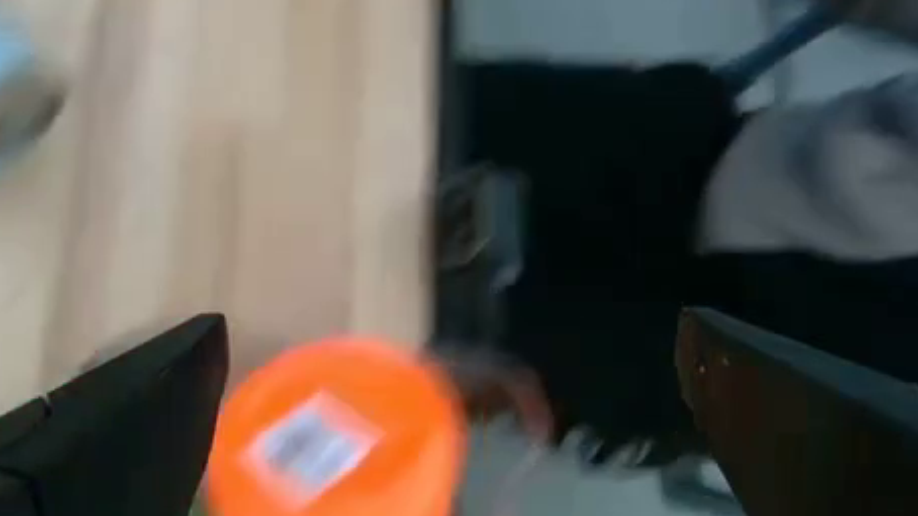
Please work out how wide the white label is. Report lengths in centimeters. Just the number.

3.9

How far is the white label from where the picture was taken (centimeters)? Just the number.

23.8

